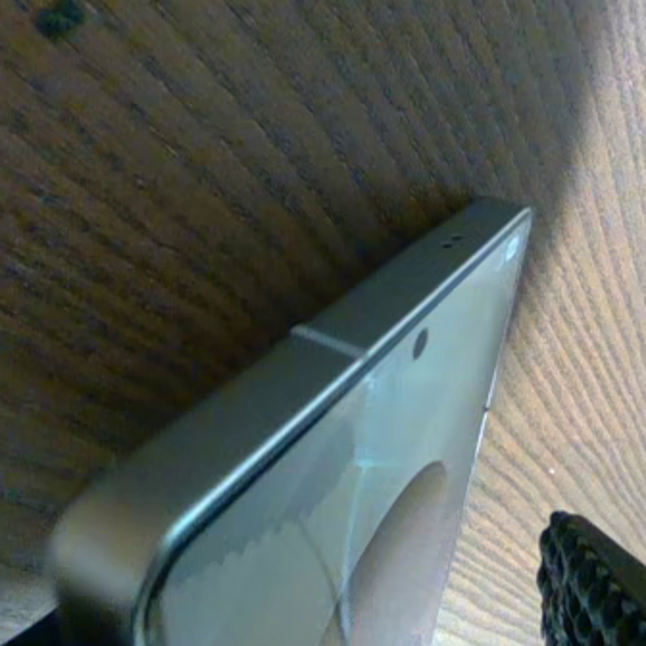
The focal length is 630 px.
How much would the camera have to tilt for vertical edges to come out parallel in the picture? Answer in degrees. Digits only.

47

